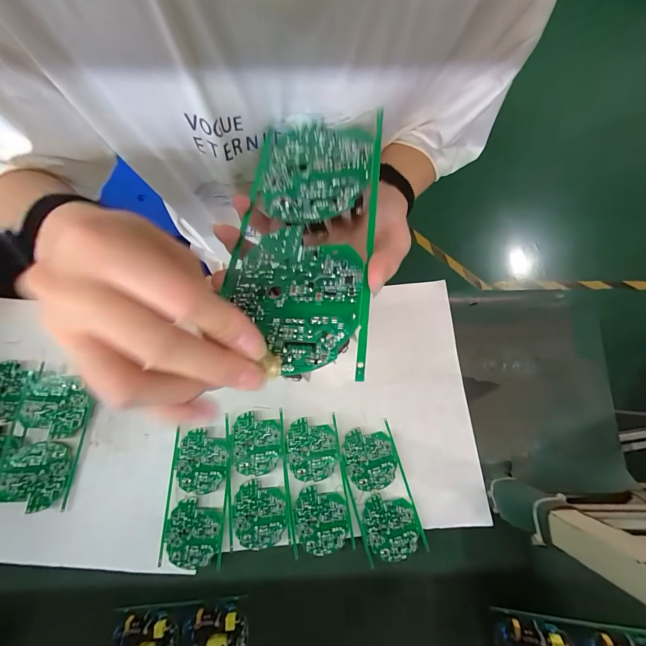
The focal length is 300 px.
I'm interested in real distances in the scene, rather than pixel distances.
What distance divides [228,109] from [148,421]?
0.487m

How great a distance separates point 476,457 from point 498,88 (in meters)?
0.512

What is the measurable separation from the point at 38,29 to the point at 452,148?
338 mm

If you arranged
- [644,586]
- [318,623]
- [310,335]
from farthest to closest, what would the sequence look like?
[318,623] > [644,586] > [310,335]

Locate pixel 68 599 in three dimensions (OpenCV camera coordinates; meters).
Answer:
(-0.438, 0.475, 0.519)

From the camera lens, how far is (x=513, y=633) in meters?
0.432

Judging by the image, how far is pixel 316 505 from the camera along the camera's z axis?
48.0cm

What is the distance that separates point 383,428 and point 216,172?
448 millimetres

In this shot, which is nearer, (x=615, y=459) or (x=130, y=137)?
(x=130, y=137)

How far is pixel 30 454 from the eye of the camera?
468 mm

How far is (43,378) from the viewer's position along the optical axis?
0.492m

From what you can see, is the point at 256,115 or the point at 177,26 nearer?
the point at 177,26

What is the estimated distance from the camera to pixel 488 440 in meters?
0.522

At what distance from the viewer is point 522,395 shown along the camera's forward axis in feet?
1.790

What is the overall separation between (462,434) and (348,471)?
21.0 centimetres

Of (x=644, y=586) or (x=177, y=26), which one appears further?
(x=644, y=586)

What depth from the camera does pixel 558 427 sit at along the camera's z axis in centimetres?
52.5

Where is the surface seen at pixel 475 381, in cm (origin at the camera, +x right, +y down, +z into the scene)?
(27.6, 10.6, 54.5)

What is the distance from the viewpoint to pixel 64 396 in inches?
19.64

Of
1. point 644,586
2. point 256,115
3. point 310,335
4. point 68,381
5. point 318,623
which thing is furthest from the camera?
point 68,381

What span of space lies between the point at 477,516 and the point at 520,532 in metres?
0.068

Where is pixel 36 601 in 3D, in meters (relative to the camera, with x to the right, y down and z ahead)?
(-0.472, 0.460, 0.498)

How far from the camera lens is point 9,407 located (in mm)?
497
